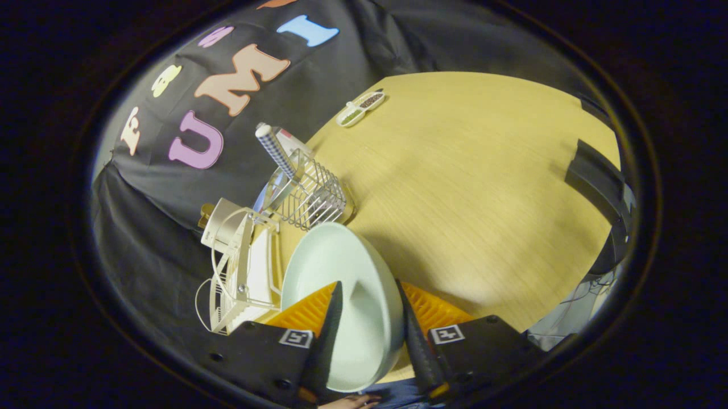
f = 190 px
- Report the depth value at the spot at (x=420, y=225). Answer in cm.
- 18.5 centimeters
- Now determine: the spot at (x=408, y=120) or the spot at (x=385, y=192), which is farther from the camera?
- the spot at (x=408, y=120)
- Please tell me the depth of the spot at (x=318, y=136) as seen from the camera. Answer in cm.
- 57.6 centimeters
